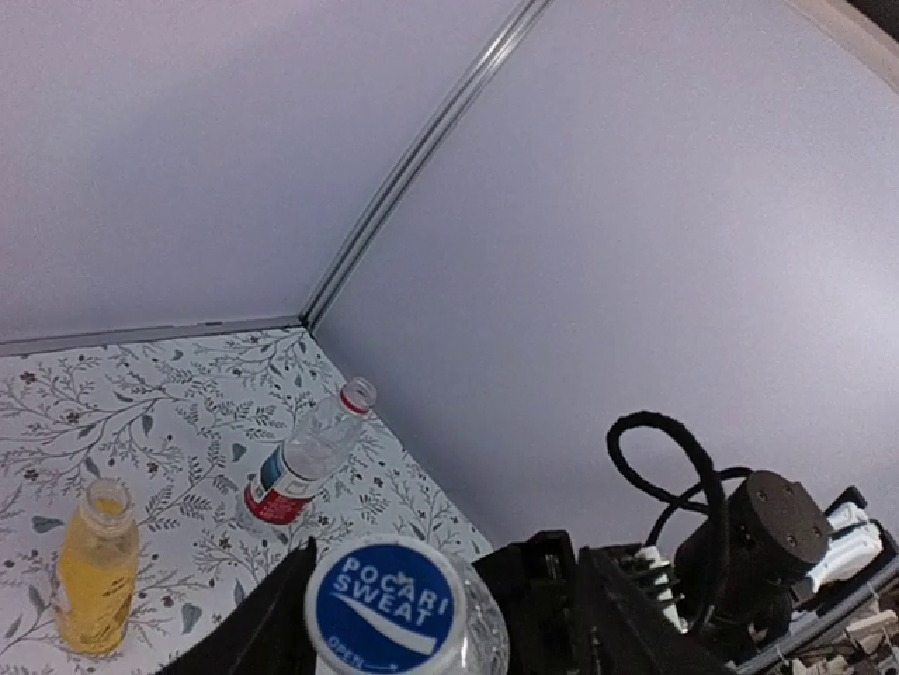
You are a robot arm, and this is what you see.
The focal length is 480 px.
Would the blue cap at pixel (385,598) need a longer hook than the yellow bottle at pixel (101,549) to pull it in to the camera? no
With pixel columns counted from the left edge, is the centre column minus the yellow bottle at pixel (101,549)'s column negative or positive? positive
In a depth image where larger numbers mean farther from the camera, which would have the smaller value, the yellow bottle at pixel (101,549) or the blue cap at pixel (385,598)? the blue cap
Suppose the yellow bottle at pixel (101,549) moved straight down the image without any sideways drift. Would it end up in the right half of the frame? no
